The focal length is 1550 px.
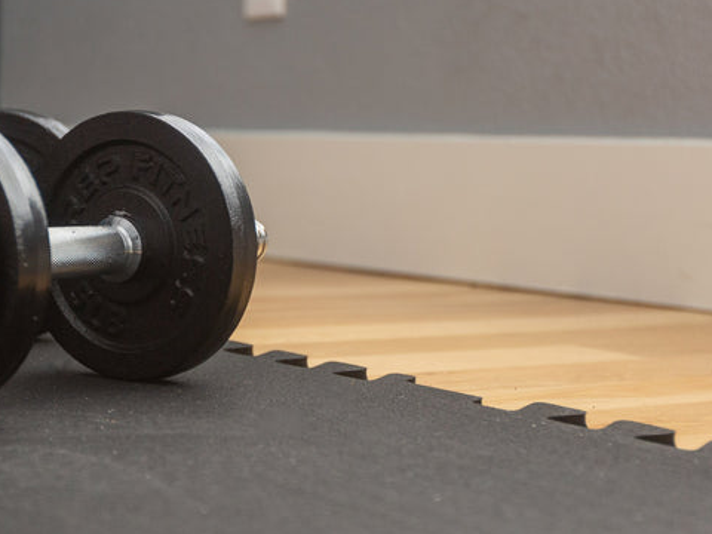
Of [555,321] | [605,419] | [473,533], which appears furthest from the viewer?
[555,321]

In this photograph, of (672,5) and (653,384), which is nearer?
(653,384)

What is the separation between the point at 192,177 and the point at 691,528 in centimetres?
45

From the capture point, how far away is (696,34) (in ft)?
5.52

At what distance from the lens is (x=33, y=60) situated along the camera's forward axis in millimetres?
2914

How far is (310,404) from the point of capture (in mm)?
986

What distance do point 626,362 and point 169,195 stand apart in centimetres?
43

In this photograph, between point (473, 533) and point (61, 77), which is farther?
point (61, 77)

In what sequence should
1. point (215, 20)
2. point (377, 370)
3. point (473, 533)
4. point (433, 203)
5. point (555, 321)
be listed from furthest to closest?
point (215, 20) → point (433, 203) → point (555, 321) → point (377, 370) → point (473, 533)

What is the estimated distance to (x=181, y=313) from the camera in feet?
3.36

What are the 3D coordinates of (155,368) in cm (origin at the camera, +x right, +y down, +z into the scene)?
(-14, 7, 104)

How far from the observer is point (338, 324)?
1474 mm

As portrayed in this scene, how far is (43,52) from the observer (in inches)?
113

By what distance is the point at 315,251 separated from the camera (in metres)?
2.17

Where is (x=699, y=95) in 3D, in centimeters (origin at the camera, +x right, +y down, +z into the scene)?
(37, -19, 168)

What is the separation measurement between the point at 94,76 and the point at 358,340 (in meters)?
1.50

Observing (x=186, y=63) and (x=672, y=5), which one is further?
(x=186, y=63)

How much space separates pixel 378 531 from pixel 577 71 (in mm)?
1235

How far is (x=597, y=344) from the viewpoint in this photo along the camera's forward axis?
4.46 ft

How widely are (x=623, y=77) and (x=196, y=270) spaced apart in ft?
2.91

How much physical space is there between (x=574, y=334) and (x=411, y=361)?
249 millimetres

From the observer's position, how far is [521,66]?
1901mm

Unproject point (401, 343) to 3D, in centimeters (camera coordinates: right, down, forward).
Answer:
(4, 7, 135)
